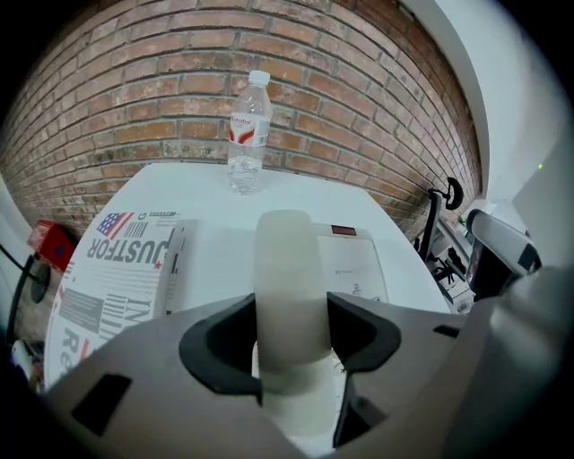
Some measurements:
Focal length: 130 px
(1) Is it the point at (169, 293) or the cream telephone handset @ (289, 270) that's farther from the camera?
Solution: I think the point at (169, 293).
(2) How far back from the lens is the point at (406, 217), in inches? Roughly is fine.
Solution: It's 32 in away.
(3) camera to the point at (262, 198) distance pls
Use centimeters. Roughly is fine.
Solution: It's roughly 29 cm from the lens.
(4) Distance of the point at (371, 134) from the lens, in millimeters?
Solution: About 363 mm from the camera.
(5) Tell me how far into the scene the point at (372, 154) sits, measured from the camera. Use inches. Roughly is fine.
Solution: I'd say 17 in.
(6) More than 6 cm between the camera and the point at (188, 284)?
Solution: yep
